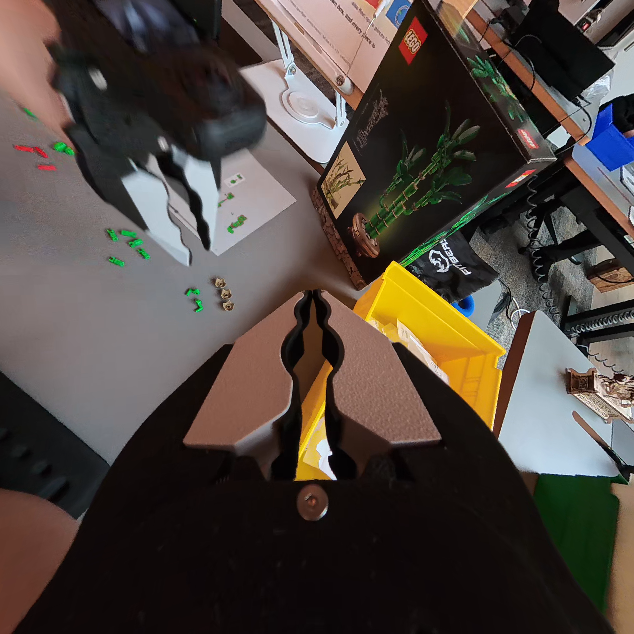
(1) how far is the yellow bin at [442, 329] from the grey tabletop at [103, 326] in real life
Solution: 0.434 m
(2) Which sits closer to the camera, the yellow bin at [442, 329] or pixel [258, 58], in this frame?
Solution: the yellow bin at [442, 329]
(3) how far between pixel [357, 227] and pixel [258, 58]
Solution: 0.436 m
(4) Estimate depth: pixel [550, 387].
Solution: 0.526 m
